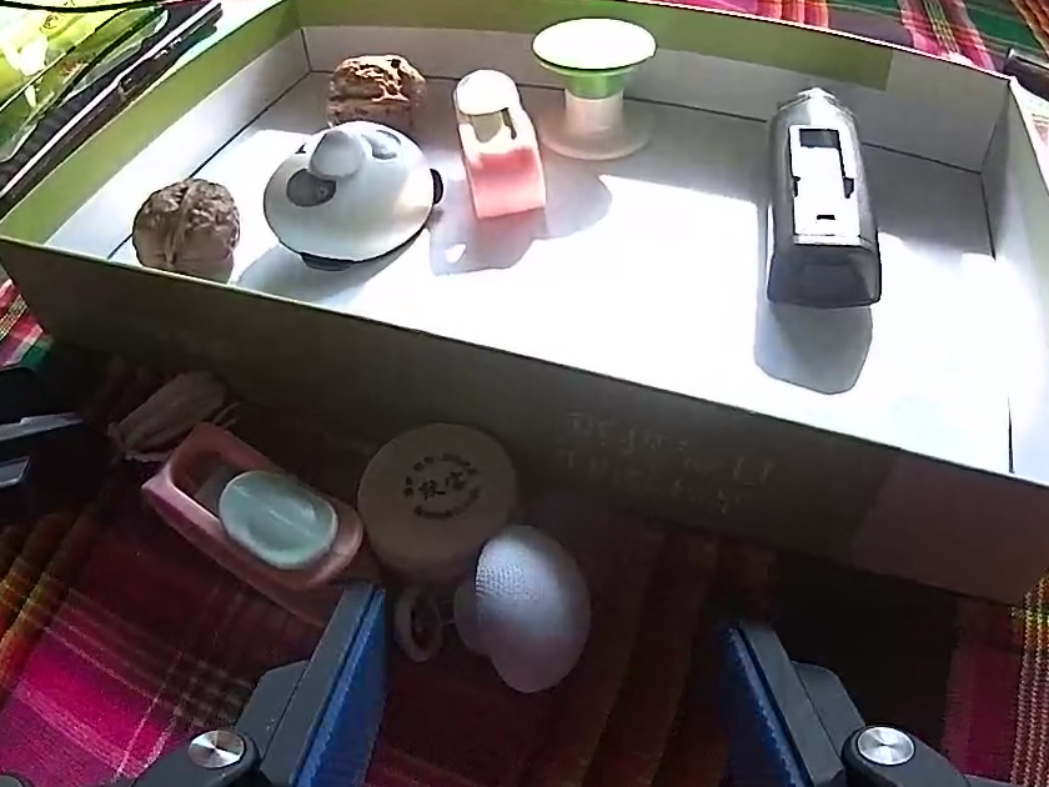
Q: Looking through the camera, how would the pale green-topped stand at (x=591, y=56) have to move, left/right, up/down and forward/back, to end up at the freed pink stapler at (x=500, y=146)?
A: left: 0.024 metres, down: 0.030 metres, back: 0.009 metres
Q: Is the width of the freed pink stapler shorter than 0.008 metres?
A: no
Q: the spot where the freed pink stapler at (x=500, y=146) is: what camera-relative move (left/right, up/down, forward/back) gets the box at (x=605, y=332) there?
A: left: 0.024 metres, up: 0.048 metres, forward: 0.015 metres
